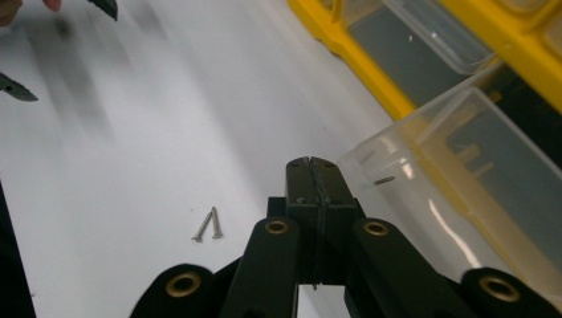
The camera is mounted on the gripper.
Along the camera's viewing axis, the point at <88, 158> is 25 cm out.
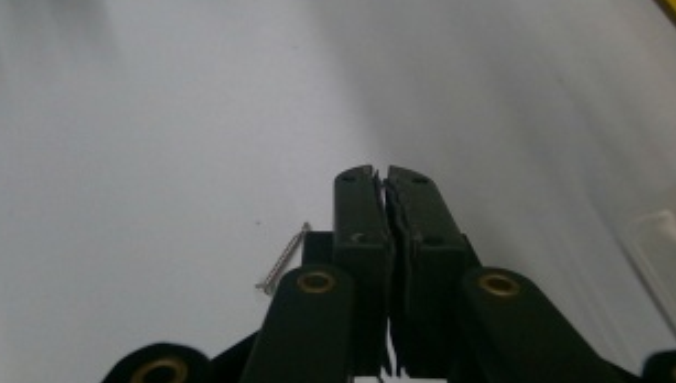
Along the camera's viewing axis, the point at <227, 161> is 18 cm out.
